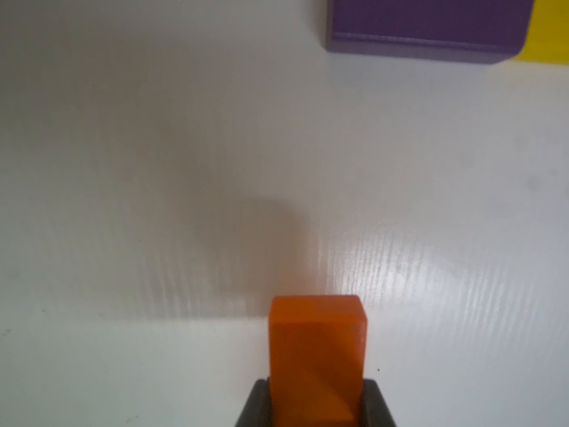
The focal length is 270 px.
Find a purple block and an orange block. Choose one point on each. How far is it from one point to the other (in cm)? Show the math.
Purple block: at (465, 31), depth ≈ 8.0 cm
Orange block: at (317, 327), depth ≈ 7.3 cm
Difference across the image ≈ 9.1 cm
Depth difference = 8.0 - 7.3 = 0.7 cm
Straight-line distance = √(difference across the image² + depth difference²) = √(9.1² + 0.7²) = 9.1 cm
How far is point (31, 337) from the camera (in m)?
0.114
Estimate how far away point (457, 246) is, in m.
0.115
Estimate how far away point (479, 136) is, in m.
0.100
